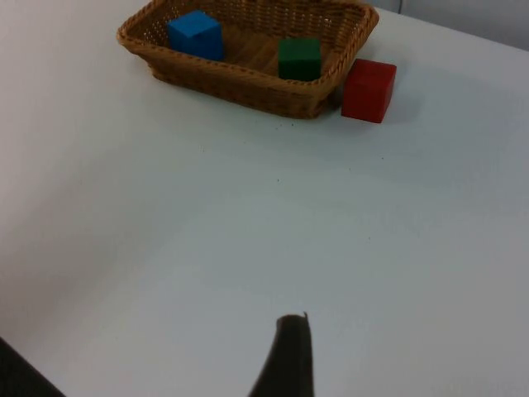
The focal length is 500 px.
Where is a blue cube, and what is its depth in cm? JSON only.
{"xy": [195, 33], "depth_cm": 62.4}
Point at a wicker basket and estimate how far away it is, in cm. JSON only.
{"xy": [246, 80], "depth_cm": 56.0}
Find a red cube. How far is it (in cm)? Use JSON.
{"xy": [368, 90], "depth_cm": 56.3}
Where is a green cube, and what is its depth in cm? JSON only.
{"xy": [300, 55], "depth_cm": 57.6}
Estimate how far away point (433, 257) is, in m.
0.466
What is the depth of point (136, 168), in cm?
56.3
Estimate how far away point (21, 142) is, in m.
0.601
